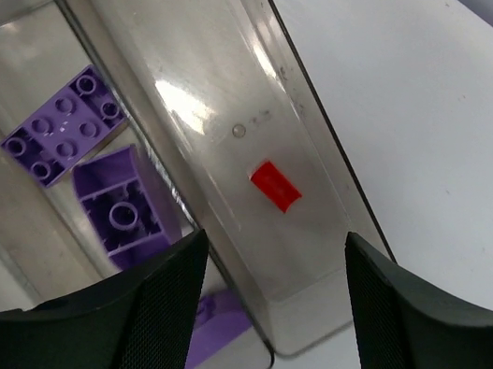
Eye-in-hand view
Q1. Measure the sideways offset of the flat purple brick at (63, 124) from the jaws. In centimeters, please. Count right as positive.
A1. -11.1

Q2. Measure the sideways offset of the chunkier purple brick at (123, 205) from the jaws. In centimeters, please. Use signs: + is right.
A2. -7.7

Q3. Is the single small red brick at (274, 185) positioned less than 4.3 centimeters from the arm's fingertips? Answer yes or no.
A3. no

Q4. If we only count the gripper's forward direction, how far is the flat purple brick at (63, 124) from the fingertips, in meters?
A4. 0.062

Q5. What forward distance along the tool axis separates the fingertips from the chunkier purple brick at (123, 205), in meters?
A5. 0.028

